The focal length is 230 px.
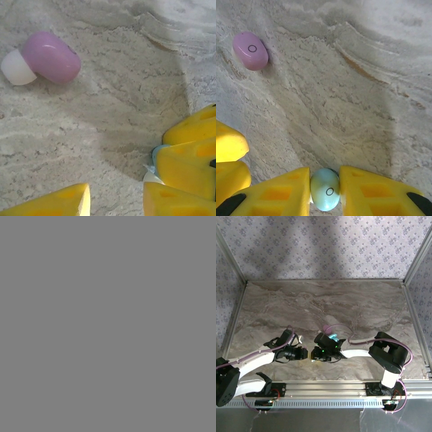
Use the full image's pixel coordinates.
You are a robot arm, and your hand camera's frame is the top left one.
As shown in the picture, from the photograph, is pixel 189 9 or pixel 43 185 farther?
pixel 189 9

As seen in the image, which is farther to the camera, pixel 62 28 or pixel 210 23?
pixel 210 23

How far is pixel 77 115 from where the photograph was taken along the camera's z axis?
0.342 feet

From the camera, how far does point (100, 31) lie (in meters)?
0.102

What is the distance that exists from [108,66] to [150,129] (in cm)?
4.4

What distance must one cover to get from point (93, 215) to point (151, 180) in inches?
1.54

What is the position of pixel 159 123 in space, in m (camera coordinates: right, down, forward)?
(0.029, 0.009, 0.131)

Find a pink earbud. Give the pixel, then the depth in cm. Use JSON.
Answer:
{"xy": [41, 59], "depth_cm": 7.9}

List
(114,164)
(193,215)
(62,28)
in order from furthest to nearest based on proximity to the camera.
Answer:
(114,164)
(62,28)
(193,215)

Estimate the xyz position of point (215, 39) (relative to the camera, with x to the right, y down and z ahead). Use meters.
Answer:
(0.068, -0.043, 0.143)

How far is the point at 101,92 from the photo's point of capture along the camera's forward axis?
109 millimetres

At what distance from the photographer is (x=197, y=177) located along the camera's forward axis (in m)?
0.091

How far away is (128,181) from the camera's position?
0.128 metres

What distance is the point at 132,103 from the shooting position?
0.119 metres

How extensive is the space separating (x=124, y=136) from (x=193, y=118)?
0.045 meters

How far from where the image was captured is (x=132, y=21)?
0.361 feet

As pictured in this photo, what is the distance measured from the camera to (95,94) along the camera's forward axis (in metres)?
0.107

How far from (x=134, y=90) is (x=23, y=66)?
58 millimetres
